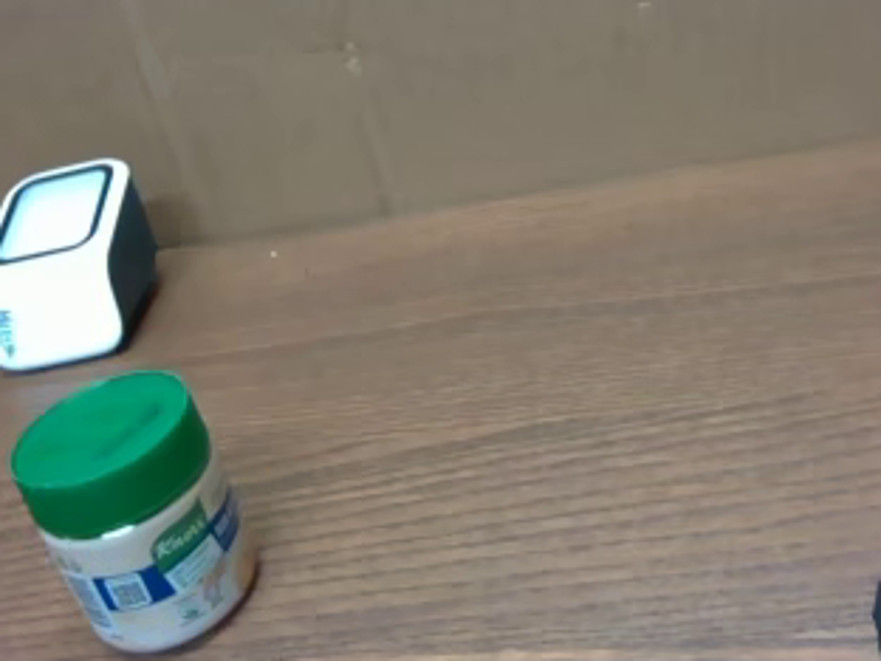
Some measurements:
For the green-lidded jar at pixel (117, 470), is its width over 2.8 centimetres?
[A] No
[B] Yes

B

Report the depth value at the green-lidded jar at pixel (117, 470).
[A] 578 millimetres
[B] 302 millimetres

B

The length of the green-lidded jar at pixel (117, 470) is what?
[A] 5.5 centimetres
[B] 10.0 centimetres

B

